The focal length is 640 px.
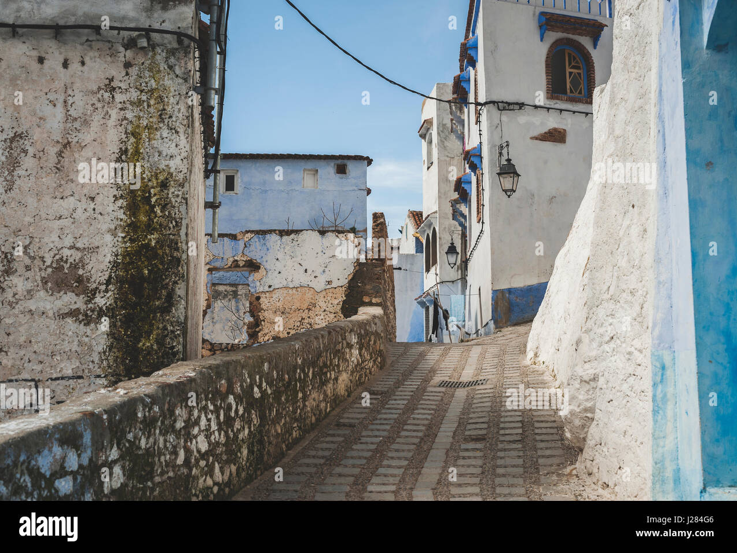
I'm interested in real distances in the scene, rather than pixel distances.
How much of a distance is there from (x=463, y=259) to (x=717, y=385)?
21.3 m

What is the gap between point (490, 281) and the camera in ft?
51.5

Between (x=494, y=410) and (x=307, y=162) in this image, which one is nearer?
(x=494, y=410)

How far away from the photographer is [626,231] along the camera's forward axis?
4.20 m

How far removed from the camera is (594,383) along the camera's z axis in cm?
472

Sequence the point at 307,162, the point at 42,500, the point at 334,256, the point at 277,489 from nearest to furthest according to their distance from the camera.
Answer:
the point at 42,500, the point at 277,489, the point at 334,256, the point at 307,162

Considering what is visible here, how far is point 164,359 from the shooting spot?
5670mm

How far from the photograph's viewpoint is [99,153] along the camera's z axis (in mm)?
5777

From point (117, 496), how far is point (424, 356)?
9.42m

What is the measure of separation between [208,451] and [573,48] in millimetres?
15680

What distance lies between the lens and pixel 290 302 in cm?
1282

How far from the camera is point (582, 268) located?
782 centimetres

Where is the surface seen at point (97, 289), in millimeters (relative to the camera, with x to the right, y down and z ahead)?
(-2414, 114, 5664)

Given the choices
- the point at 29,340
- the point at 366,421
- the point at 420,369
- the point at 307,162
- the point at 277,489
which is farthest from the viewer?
the point at 307,162

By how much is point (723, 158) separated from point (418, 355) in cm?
929

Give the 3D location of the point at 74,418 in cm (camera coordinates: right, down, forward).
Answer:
(-125, 60, 270)

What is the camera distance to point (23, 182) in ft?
18.7

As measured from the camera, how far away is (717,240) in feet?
10.5

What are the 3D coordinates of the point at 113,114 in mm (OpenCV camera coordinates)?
(-2337, -1479, 5821)

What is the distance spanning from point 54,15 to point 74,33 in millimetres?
255

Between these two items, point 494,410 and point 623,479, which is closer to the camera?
point 623,479

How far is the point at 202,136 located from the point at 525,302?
32.5 ft
